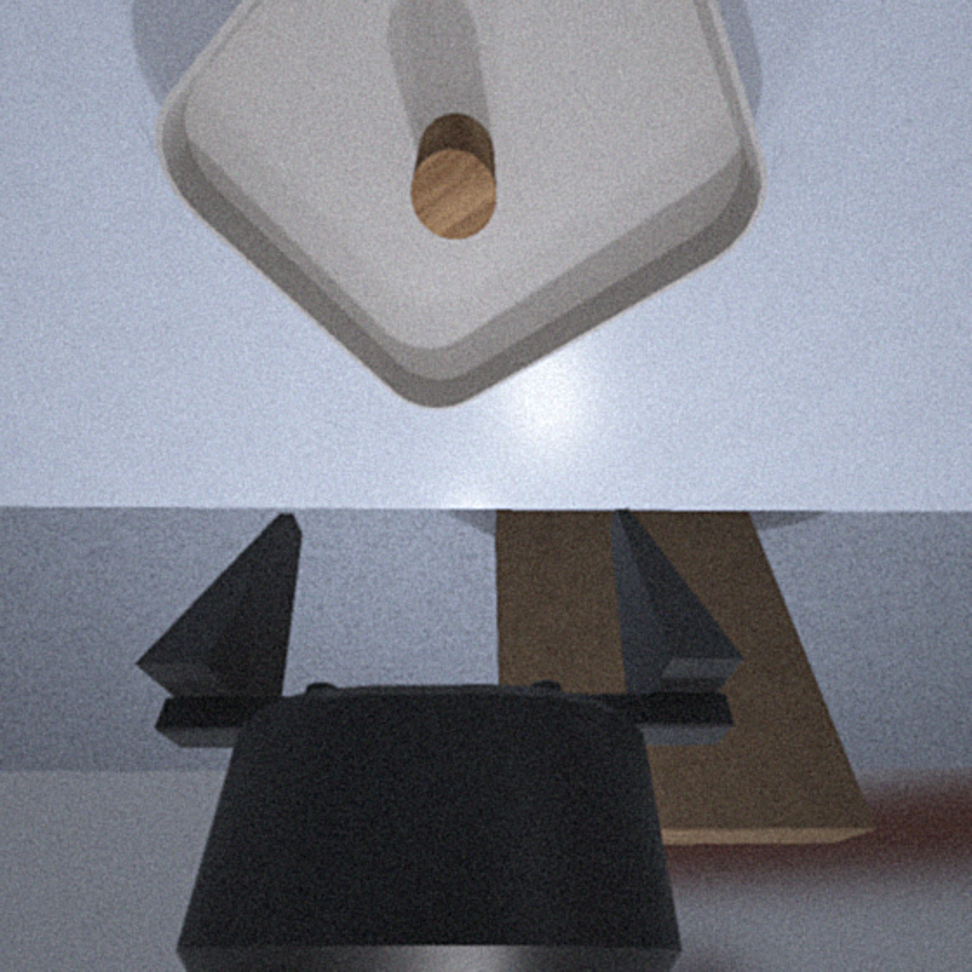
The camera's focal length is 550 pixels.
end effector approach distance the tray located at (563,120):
22.2cm.
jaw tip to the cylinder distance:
17.6cm.
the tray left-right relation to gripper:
Right.
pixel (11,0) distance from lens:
22.9cm.
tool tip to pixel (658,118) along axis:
22.3cm.
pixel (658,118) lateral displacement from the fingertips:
Right by 8.9cm.
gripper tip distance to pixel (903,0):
29.8cm.
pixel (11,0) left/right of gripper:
Left.
